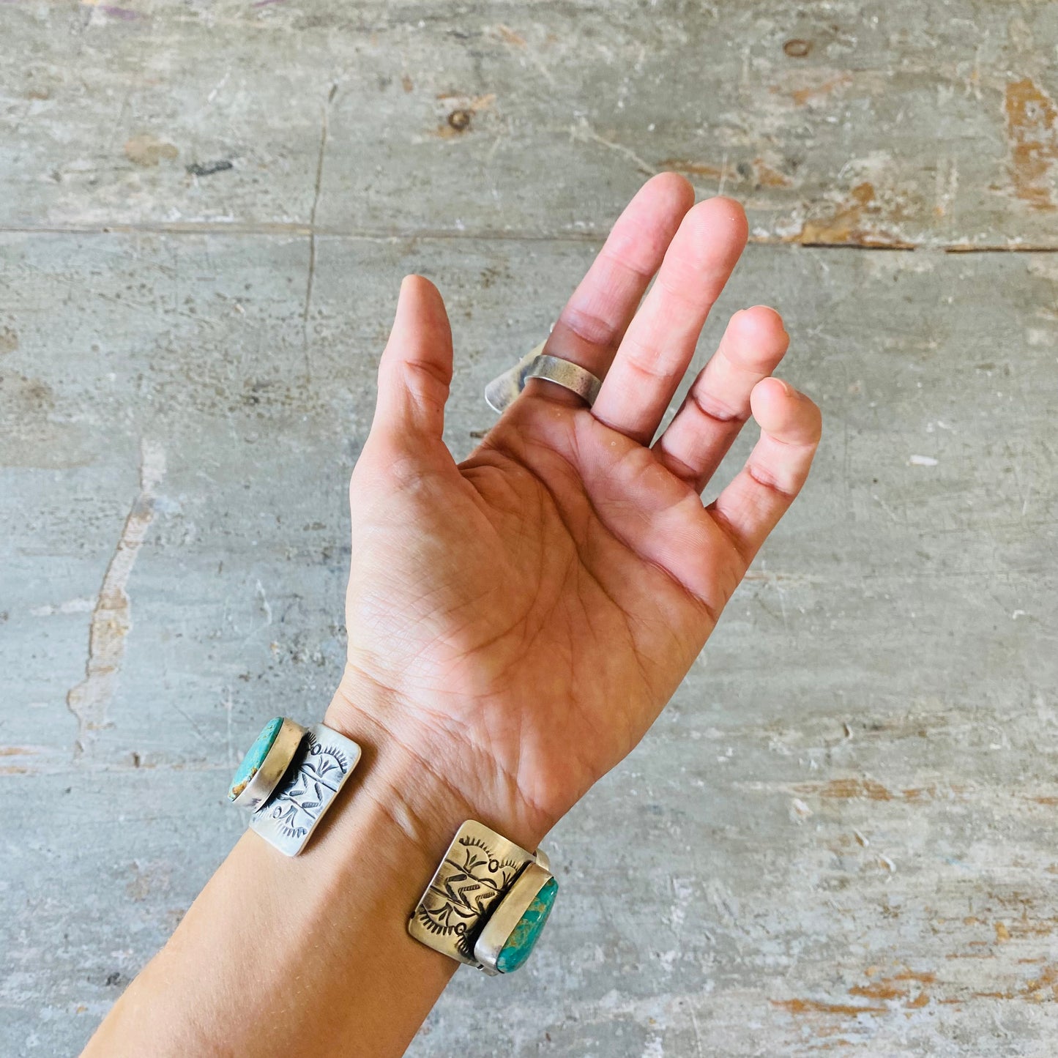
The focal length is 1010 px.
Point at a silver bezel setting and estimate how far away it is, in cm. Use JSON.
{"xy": [272, 766], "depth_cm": 25.1}
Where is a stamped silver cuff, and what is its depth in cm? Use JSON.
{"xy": [299, 784], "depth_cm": 25.5}
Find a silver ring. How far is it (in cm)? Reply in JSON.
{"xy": [545, 371], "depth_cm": 30.1}
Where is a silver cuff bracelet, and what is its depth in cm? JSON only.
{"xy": [485, 901], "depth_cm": 25.1}
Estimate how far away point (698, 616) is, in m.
0.289
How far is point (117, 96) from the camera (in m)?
0.391
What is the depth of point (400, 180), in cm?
39.0
